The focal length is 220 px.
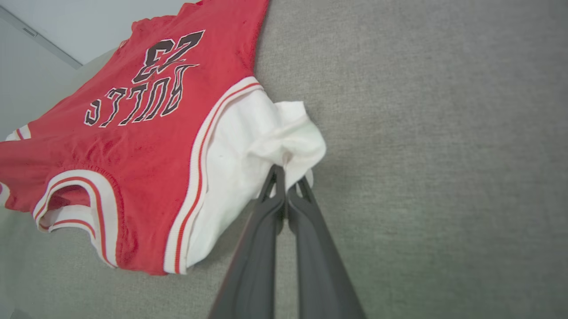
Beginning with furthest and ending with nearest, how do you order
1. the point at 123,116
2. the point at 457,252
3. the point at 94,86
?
the point at 94,86, the point at 123,116, the point at 457,252

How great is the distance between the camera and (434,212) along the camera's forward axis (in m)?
0.111

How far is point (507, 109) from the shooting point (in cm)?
11.7

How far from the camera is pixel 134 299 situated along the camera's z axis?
0.516 feet

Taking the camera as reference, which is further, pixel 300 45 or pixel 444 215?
pixel 300 45

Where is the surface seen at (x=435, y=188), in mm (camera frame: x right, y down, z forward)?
(83, 17, 115)

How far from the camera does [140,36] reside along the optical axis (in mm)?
386

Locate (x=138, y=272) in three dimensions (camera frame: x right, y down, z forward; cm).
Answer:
(-11.3, 9.1, 16.4)

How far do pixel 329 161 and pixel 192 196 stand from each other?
0.332 ft

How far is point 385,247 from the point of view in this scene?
0.370 ft

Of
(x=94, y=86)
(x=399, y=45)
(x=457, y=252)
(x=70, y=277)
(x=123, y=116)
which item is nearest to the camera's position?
(x=457, y=252)

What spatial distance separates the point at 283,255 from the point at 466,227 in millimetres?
95

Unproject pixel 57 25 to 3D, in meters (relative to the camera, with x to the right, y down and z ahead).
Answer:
(-0.753, -0.444, 0.671)

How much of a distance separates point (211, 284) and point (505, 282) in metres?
0.157

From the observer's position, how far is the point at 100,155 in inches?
8.56

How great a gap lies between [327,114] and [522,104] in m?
0.112

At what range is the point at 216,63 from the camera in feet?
0.735

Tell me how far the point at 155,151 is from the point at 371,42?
0.208 meters

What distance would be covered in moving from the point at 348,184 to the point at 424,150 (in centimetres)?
4.8

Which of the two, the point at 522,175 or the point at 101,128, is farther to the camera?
the point at 101,128

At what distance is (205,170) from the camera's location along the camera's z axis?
16.0 cm

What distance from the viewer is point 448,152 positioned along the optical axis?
120 mm
